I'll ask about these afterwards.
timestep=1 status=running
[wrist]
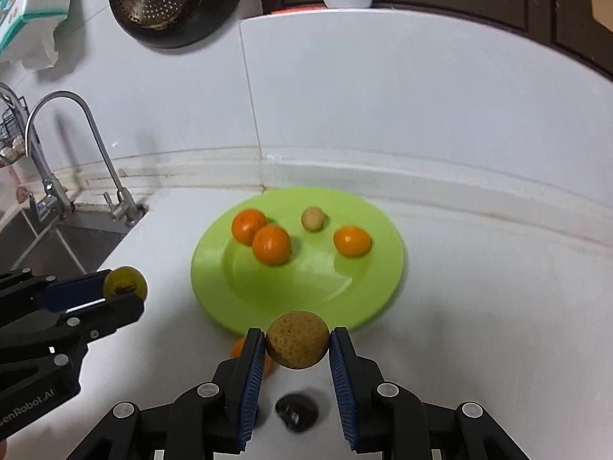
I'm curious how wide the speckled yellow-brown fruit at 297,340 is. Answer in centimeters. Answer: 2.6cm
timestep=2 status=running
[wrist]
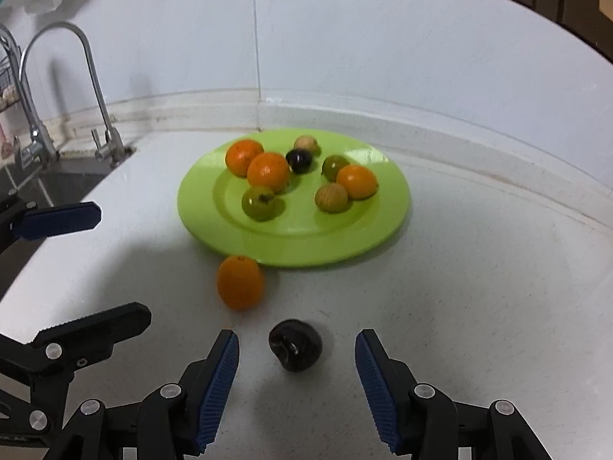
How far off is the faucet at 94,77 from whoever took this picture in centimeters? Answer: 26.4cm
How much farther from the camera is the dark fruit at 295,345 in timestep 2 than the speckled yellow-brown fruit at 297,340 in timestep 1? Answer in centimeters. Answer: 3.7cm
